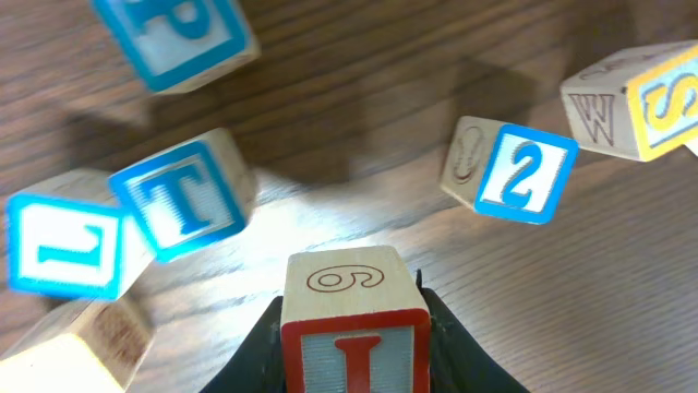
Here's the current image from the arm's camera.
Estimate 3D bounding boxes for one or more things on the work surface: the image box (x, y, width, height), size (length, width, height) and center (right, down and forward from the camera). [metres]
- plain wooden block: [110, 129, 146, 133]; [0.032, 0.030, 0.030]; [-0.049, -0.003, 0.115] m
- plain wooden block: [441, 117, 137, 107]; [0.031, 0.029, 0.031]; [0.054, -0.011, 0.128] m

